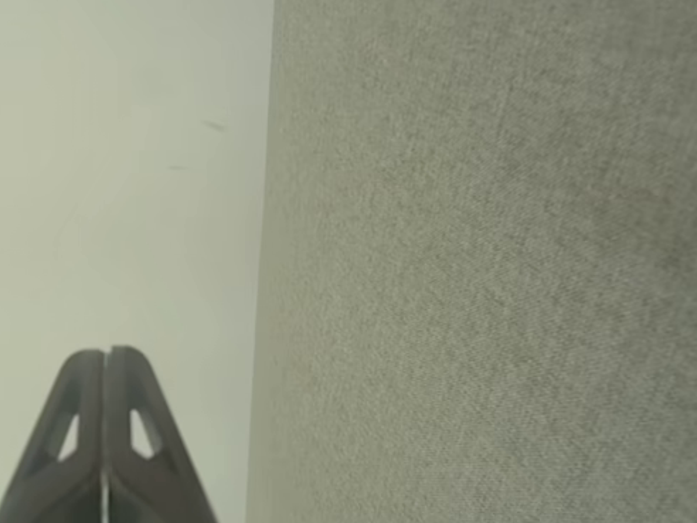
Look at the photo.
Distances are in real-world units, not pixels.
> Please determine how far apart the point at (665, 30) and the point at (547, 407) are.
Straight line: 8.7 cm.
> How far does the camera sit from the point at (599, 423)?
I'd estimate 17.6 cm.
> What distance is the point at (581, 277) from the camera at?
18.1 cm, roughly.
> farther from camera: the point at (665, 30) or the point at (547, 407)?
I'd go with the point at (547, 407).
> Please compute the straight-line distance between the point at (581, 277) and the point at (599, 423).
It's about 3.3 cm.
> Estimate the real-world distance between the point at (499, 353) and the point at (553, 384).
Close to 2.1 cm.
